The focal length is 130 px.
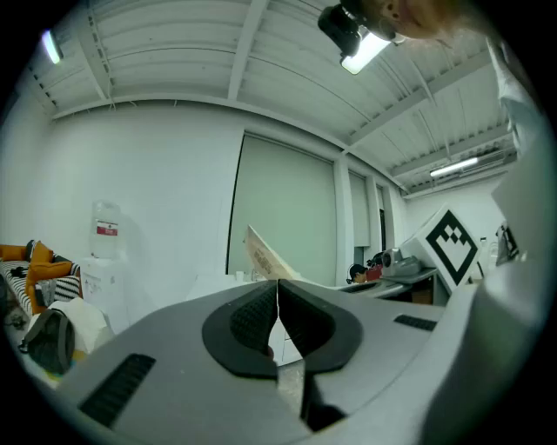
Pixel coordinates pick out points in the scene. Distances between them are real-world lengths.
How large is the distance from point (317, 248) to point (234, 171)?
1417 millimetres

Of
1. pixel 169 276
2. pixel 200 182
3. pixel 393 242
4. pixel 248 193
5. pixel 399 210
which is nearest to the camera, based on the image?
pixel 169 276

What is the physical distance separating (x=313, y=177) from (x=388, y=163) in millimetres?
2387

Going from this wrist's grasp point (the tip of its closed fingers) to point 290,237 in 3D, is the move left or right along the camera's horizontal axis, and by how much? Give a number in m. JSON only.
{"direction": "right", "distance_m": 0.143}

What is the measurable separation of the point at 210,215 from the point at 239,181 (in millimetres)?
559

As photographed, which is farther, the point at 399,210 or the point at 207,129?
the point at 399,210

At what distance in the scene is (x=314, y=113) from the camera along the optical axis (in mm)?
1550

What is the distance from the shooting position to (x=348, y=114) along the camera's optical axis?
1501 millimetres

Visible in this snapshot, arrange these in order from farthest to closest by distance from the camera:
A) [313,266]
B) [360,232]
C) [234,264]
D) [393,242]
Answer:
1. [393,242]
2. [360,232]
3. [313,266]
4. [234,264]

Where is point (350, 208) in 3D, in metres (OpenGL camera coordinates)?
(1.201, 0.215, -2.013)

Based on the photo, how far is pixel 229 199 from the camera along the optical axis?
121.0 cm

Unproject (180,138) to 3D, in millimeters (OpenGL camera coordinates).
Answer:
(-1030, 876, -1063)

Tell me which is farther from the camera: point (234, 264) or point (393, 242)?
point (393, 242)

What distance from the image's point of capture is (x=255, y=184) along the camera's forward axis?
4.986 ft

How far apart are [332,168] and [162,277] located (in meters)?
2.832

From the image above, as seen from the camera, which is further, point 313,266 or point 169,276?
point 313,266

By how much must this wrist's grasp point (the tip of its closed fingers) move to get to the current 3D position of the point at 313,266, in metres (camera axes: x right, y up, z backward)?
(0.473, -0.559, -1.569)

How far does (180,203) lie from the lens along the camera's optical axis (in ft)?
3.303

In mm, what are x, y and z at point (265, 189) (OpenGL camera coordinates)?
(-147, 392, -1568)

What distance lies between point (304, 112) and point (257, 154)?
93.8 cm

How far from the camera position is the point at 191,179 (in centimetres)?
107.5

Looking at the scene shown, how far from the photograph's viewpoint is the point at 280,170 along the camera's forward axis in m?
1.718

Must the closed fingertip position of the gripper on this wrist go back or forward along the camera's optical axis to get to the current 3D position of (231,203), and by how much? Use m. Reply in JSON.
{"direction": "forward", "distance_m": 1.099}

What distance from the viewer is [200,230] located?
41.36 inches

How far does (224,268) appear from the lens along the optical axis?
1.079m

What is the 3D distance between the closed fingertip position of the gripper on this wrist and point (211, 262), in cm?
114.4

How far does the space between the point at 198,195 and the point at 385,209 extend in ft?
13.605
